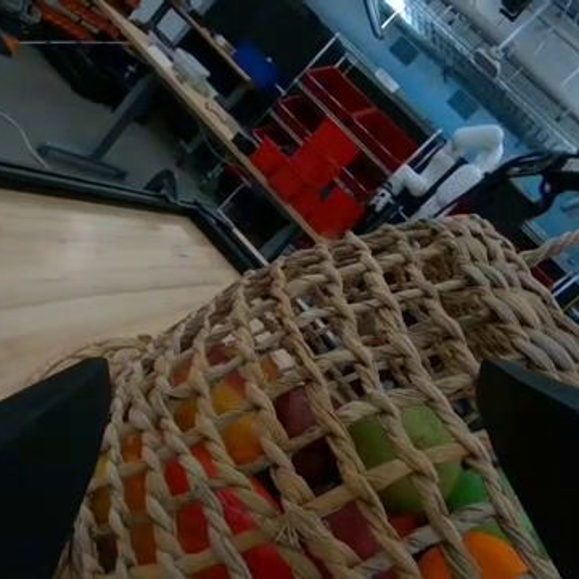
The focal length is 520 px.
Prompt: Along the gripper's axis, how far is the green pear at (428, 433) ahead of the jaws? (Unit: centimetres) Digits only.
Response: 6.3

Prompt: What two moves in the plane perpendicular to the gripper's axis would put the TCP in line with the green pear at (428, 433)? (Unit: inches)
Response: right: 2.1; down: 2.2

